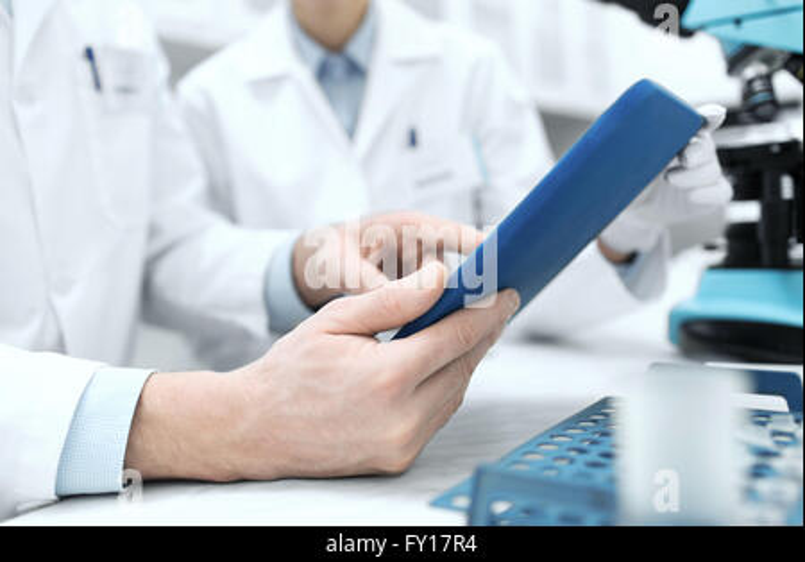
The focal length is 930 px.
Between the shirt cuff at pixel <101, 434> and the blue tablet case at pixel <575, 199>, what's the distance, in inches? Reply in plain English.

Straight-line distance, the shirt cuff at pixel <101, 434> to the blue tablet case at pixel <575, 199>: 11.9 in.

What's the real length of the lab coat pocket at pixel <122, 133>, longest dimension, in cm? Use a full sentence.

In the real world, the longest dimension of the lab coat pocket at pixel <122, 133> is about 16.9 cm.

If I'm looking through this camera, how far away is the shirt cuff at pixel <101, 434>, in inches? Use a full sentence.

The depth of the shirt cuff at pixel <101, 434> is 21.3 in.

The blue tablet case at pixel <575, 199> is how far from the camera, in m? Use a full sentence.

The distance between the lens and the blue tablet case at pixel <575, 199> is 0.482 m.

